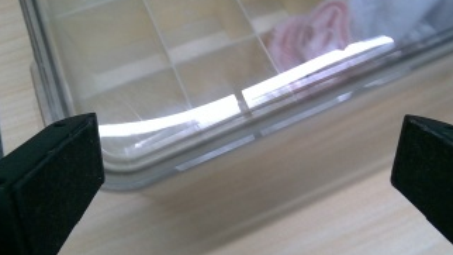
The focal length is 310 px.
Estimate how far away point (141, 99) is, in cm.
18.1
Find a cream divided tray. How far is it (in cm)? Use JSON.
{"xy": [151, 26], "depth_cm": 23.2}
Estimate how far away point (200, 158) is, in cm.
13.6
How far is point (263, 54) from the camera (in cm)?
19.3
